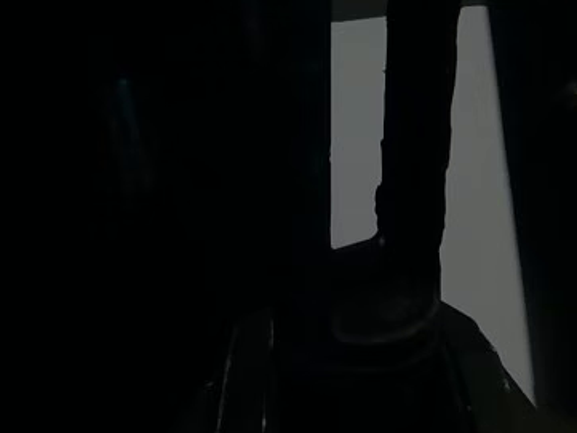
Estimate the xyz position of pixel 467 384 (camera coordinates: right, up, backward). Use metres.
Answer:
(0.021, -0.020, -0.076)

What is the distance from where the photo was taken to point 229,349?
0.082 meters

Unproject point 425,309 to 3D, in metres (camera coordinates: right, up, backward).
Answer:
(0.017, -0.011, -0.080)

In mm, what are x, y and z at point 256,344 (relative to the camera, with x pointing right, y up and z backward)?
(-4, -16, -81)

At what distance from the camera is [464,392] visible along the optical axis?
75 millimetres

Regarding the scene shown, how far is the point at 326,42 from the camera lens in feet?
0.223

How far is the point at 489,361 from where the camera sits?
3.12 inches

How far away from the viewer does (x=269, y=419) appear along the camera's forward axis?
0.237 feet

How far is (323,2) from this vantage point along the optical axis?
6.6 cm

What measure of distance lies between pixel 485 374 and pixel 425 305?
0.035 ft

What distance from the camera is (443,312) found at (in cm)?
8.4

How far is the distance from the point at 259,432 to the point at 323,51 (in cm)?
4.2

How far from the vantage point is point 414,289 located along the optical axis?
0.080 meters

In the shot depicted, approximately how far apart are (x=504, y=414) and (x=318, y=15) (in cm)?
4.9

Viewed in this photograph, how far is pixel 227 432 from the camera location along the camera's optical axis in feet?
0.235

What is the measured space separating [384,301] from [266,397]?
1.8 cm

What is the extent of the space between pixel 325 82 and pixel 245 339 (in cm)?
3.4
